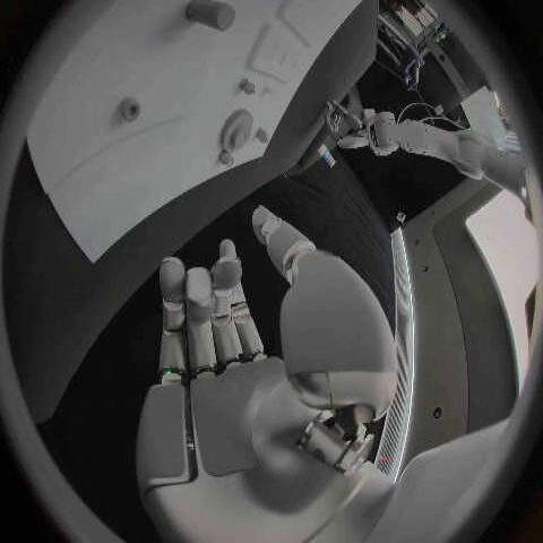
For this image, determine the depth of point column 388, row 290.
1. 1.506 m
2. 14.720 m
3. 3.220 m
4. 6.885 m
1
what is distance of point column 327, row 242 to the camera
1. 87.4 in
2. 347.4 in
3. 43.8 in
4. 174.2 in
3
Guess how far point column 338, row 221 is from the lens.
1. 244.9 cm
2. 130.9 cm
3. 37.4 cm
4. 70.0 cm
2
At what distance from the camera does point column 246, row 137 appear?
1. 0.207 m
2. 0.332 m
1
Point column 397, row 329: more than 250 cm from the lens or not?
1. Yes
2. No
2
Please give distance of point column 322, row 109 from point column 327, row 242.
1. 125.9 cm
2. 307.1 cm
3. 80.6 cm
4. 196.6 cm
3
